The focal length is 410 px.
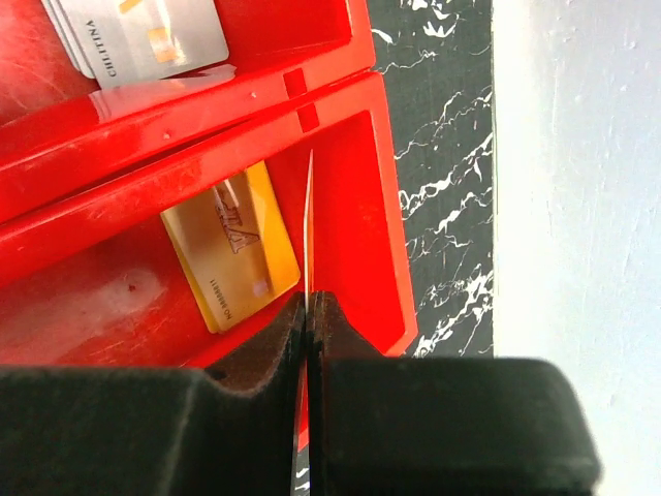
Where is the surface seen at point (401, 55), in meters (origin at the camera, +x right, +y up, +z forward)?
(0.043, 0.120, 0.247)

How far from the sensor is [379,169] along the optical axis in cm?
14.3

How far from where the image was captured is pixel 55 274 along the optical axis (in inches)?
5.93

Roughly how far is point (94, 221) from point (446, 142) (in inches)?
10.45

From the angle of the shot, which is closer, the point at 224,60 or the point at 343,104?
the point at 343,104

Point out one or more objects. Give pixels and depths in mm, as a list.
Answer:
- gold card (231,248): 195 mm

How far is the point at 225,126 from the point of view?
103mm

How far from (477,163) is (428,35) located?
0.389ft

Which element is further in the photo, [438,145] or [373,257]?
[438,145]

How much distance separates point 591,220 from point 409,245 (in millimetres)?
172

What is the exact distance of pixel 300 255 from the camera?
0.722ft

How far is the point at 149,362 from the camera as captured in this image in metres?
0.184

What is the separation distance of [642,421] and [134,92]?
0.503 meters

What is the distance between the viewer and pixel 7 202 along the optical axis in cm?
7.6

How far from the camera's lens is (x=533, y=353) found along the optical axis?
1.496ft

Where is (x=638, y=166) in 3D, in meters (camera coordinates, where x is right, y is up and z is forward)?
(0.231, 0.064, 0.302)

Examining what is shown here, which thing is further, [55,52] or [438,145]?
[438,145]

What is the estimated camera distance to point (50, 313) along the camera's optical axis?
15.3cm
